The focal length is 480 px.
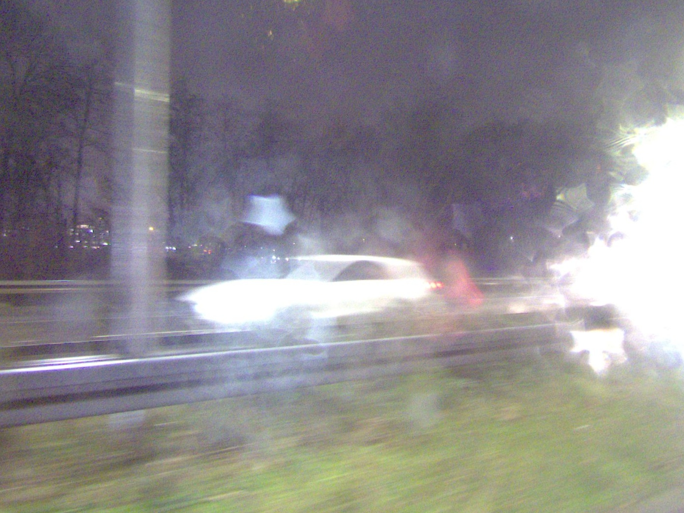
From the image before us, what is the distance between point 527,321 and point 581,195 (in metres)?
32.7

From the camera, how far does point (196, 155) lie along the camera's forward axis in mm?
42613

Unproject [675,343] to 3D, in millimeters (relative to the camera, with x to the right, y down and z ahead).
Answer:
(4616, 1160, 6560)

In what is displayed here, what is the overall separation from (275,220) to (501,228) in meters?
22.9

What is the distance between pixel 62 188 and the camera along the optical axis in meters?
63.6

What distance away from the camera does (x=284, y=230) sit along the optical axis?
64.8 feet

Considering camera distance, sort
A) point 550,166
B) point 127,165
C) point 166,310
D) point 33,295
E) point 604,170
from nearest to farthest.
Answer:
point 127,165
point 166,310
point 33,295
point 550,166
point 604,170

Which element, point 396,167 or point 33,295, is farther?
point 396,167

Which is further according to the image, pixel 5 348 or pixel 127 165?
pixel 5 348

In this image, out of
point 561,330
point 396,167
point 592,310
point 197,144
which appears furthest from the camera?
point 197,144

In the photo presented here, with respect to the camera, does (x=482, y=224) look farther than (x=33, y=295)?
Yes

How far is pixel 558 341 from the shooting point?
5028 mm

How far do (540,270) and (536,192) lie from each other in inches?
358

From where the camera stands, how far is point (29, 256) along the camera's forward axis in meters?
14.4

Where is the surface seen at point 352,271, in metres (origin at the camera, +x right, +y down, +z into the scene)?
(0.23, 0.31, 10.14)

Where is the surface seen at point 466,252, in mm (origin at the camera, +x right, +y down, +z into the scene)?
(10424, -307, 40108)

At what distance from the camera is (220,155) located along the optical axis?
114 ft

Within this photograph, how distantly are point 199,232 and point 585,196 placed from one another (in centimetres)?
2764

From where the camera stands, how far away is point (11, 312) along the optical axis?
1109cm

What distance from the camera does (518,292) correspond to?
20.6m

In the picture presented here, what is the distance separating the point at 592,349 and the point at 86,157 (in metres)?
36.9

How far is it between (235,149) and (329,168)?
11.0 meters

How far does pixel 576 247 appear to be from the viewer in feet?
112
